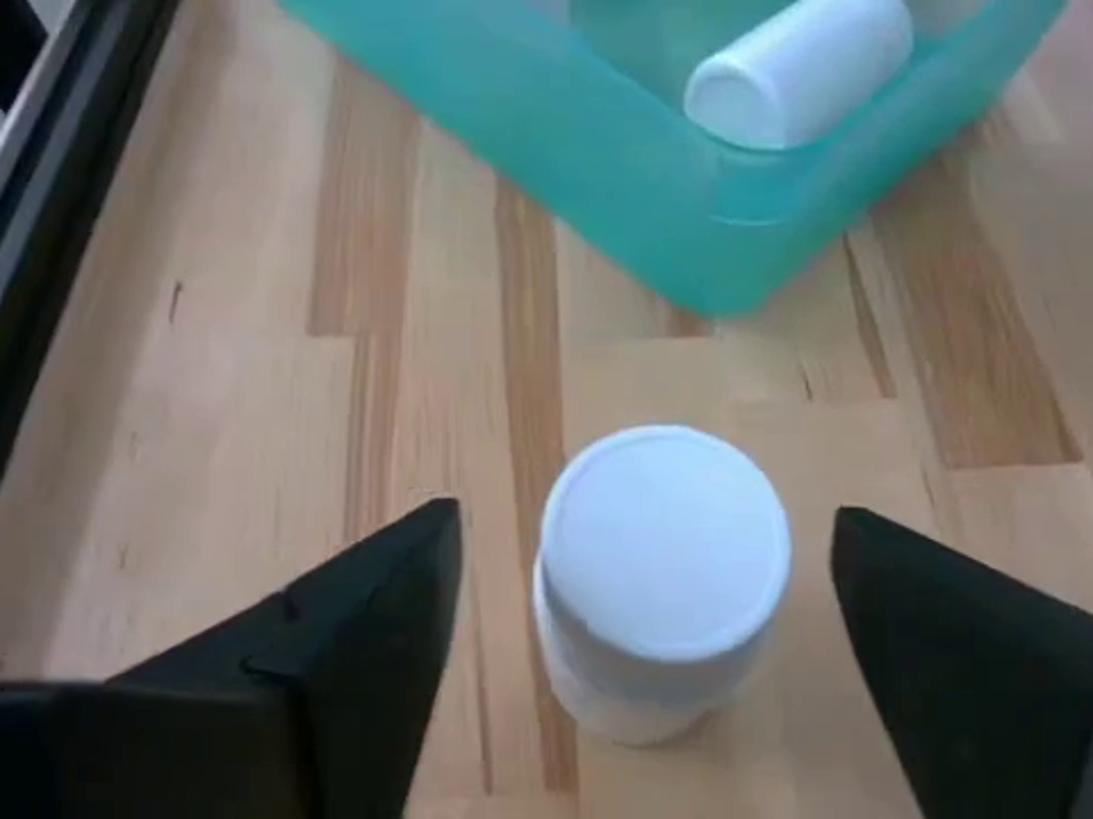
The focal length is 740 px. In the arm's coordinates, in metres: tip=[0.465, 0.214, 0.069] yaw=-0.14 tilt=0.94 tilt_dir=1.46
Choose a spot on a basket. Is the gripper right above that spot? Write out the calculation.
Basket: pixel (545, 114)
Going straight down, the gripper lands at: (660, 544)
Offset right in the picture ≈ -0.023 m
Offset up in the picture ≈ 0.127 m
Picture right, in the arm's axes = (cos(yaw), sin(yaw)) = (cos(-0.14), sin(-0.14)) = (0.990, -0.140)
Picture up, in the arm's axes = (-sin(yaw), cos(yaw)) = (0.140, 0.990)
Move = offset right * picture right + offset up * picture up = -0.023 * (0.990, -0.140) + 0.127 * (0.140, 0.990) = (-0.005, 0.129) m
Target = tip + move = (0.465, 0.214) + (-0.005, 0.129) = (0.460, 0.343) m
Length of the move = sqrt((-0.005)^2 + 0.129^2) = 0.129 m
Lined up (within 0.02 m)? 0.129 >= 0.02, so no
